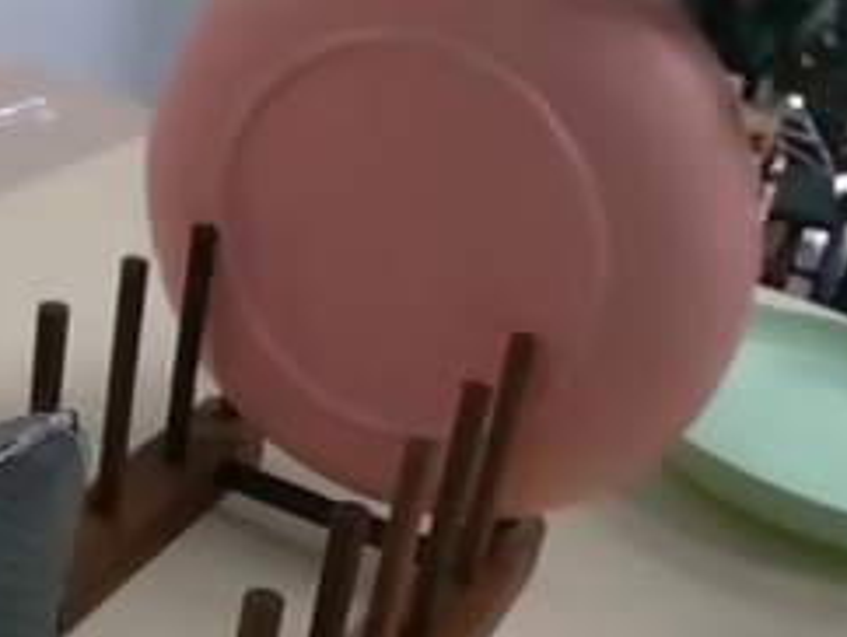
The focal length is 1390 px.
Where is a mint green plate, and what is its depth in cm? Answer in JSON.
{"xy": [845, 435], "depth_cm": 57.5}
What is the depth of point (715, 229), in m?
0.36
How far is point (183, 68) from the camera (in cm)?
38.7
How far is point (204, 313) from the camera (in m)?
0.40
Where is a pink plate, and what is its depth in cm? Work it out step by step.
Location: (449, 131)
Edge pixels: (147, 158), (759, 229)
Size in pixels = sqrt((759 - 147)**2 + (229 - 158)**2) = 616 px
Physical size ~ 17.3 cm
Distance from the camera = focal length * physical size / size in pixels = 1390 * 17.3 / 616 = 39.0 cm
